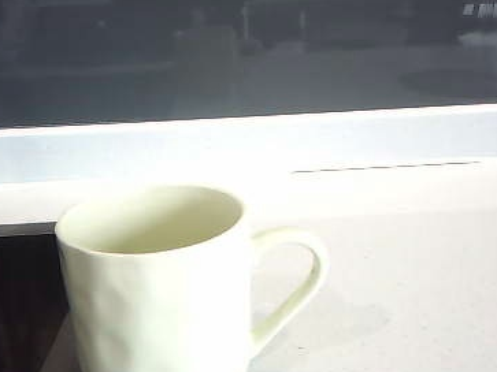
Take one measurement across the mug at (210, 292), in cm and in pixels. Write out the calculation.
Actual size ≈ 12.3 cm
Edges: (71, 319), (326, 270)
Size in the image = √((326 − 71)² + (319 − 270)²) = 260 px
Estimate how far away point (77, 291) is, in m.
0.276
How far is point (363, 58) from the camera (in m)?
0.617
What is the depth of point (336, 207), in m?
0.533
